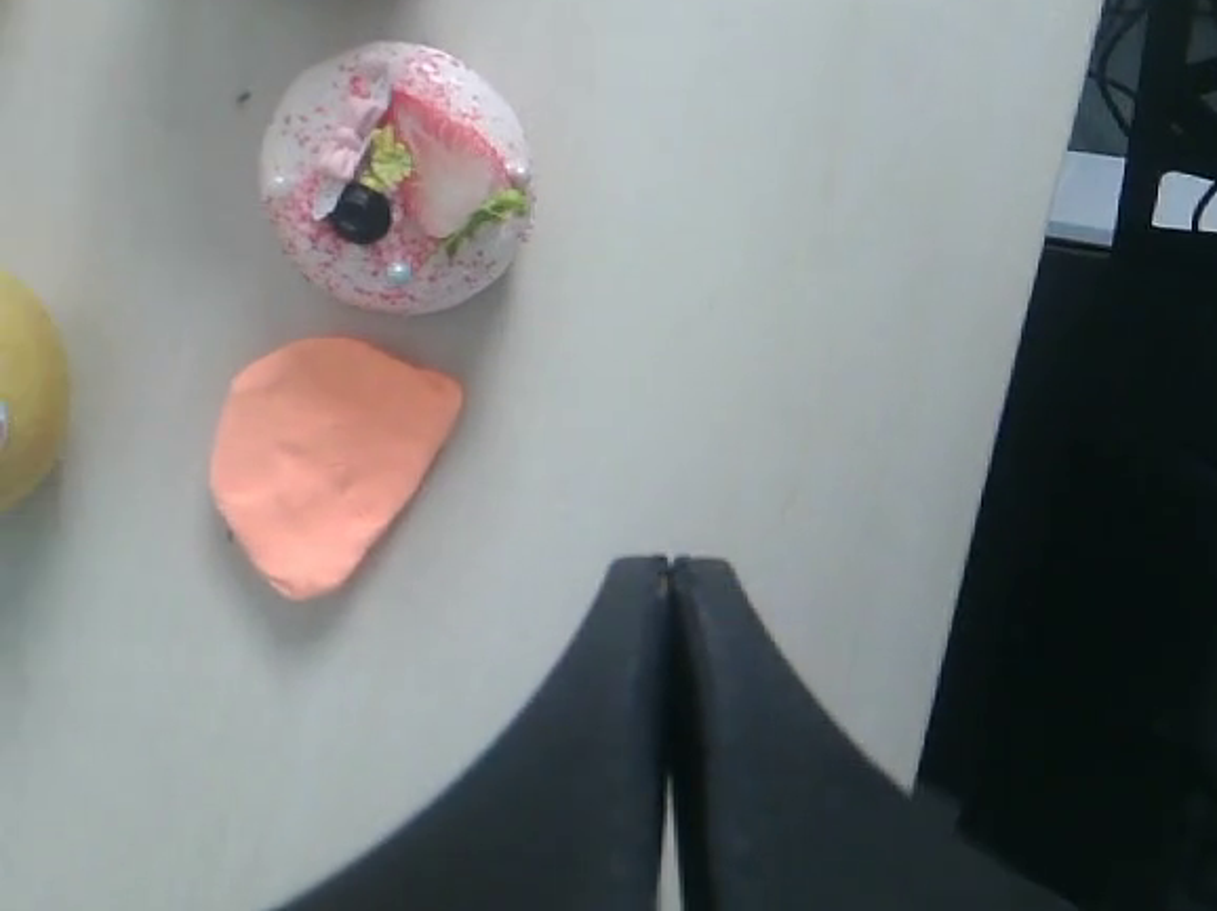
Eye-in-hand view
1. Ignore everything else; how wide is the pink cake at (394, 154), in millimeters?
65 millimeters.
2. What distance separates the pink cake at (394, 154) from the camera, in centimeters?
24.3 centimeters.
